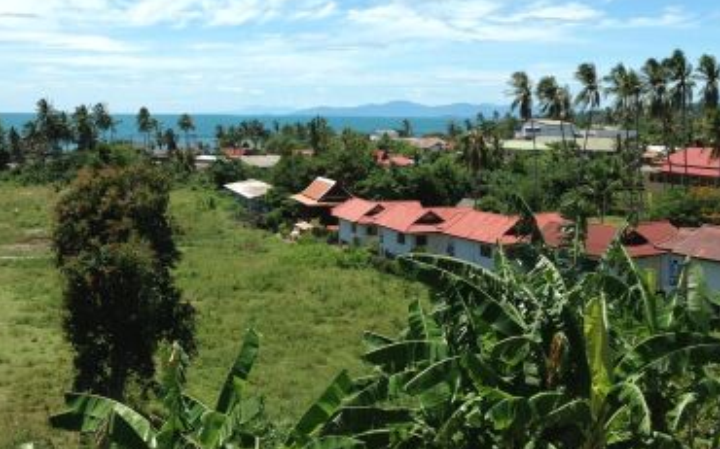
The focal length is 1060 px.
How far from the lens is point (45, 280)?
44.3 metres

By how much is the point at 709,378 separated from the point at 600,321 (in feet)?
7.20

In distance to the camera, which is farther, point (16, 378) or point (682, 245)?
point (682, 245)

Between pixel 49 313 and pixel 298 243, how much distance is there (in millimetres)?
17726

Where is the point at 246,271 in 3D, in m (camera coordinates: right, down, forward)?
(-4.85, 2.02, 46.02)

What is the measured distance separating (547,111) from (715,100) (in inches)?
426

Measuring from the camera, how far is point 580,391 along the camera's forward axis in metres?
10.2

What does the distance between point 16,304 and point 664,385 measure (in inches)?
1298

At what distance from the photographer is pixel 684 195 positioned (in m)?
53.5

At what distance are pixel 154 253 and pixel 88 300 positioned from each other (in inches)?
70.4

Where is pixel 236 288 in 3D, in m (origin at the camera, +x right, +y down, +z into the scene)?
(-4.85, 2.55, 42.41)

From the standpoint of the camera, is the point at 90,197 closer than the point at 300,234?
Yes

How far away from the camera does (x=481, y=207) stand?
55973 millimetres

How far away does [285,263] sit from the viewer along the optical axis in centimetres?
4807

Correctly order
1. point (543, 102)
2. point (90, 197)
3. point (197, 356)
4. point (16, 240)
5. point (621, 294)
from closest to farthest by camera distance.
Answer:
point (621, 294) → point (90, 197) → point (197, 356) → point (16, 240) → point (543, 102)

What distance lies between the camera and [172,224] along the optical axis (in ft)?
91.2

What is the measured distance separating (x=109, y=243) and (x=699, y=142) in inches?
2406

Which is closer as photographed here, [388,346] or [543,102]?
[388,346]

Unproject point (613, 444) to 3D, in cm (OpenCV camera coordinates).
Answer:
(262, 227, 1069)

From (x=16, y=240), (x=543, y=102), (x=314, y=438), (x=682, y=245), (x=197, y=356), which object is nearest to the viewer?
(x=314, y=438)

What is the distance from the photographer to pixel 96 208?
24782 millimetres

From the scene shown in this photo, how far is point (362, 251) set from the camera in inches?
1943

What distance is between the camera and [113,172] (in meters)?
25.4
